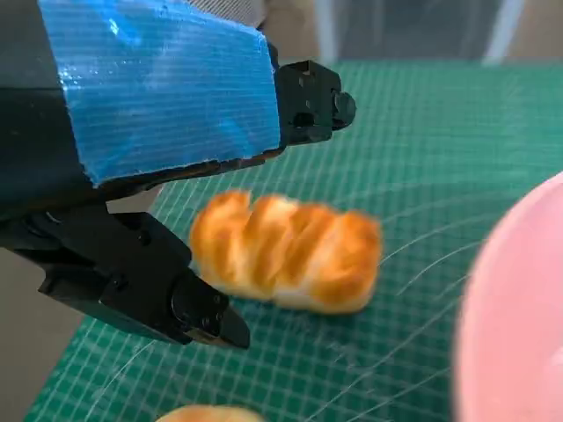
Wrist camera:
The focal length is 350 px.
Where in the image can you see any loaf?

column 286, row 251

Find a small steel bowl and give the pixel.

I don't see any small steel bowl in this image.

